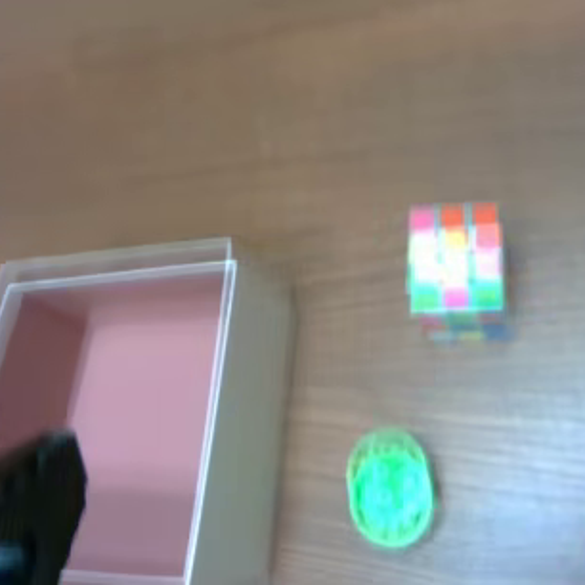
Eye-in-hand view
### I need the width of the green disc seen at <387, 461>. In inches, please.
2.0 in.

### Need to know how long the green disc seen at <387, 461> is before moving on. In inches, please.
2.8 in.

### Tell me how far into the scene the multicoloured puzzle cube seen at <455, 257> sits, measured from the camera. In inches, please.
14.8 in.

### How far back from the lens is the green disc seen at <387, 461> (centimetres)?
37.2 cm.

